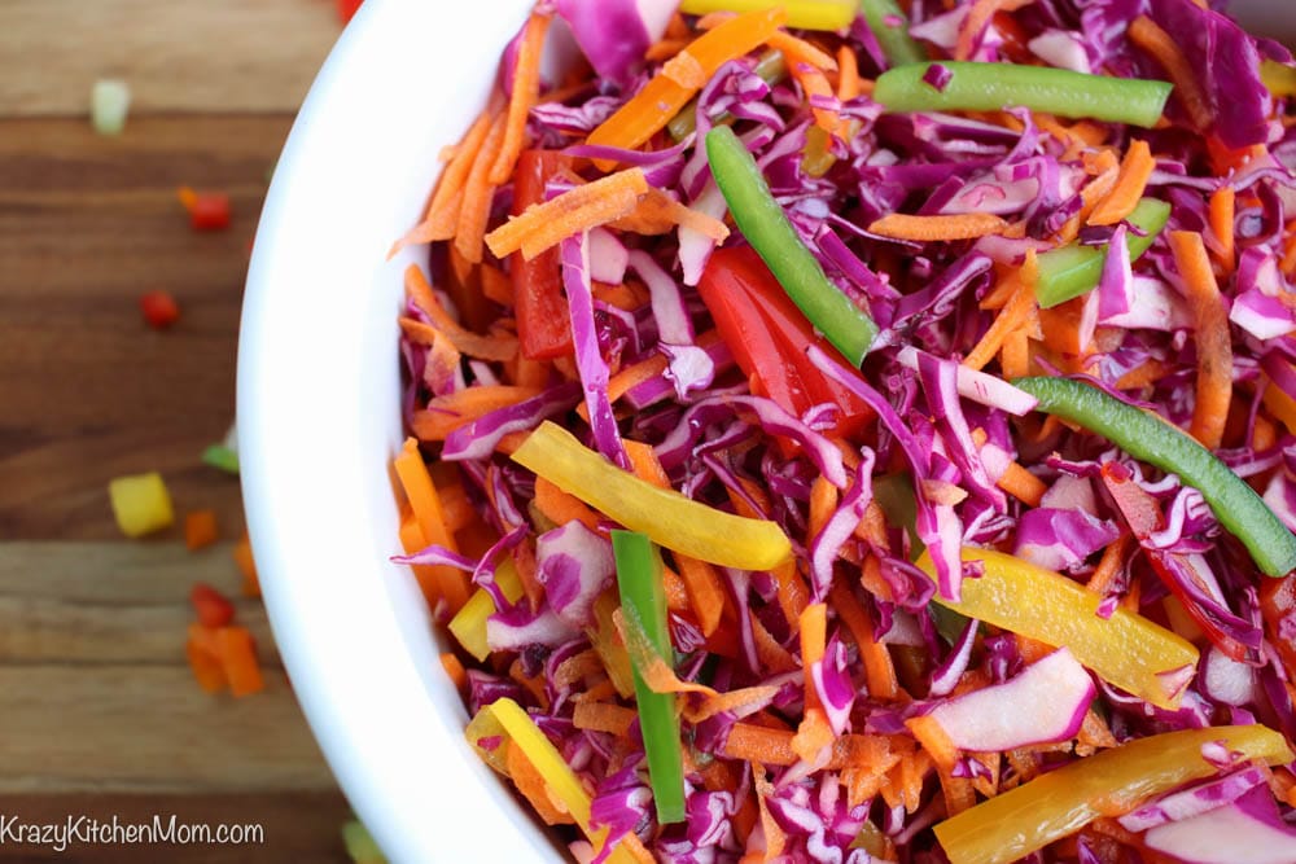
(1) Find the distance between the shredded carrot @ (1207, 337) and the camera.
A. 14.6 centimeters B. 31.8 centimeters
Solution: B.
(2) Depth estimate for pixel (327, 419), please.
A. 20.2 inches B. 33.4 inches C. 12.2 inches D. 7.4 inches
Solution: C.
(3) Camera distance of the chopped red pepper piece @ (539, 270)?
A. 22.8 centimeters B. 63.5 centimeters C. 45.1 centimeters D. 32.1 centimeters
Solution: D.
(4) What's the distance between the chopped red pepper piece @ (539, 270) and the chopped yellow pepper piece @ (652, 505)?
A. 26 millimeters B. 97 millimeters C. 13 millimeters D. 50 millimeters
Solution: D.
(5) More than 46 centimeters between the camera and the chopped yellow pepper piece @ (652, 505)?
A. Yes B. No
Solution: B.
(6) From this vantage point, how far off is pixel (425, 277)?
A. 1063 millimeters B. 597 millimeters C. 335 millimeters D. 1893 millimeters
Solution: C.
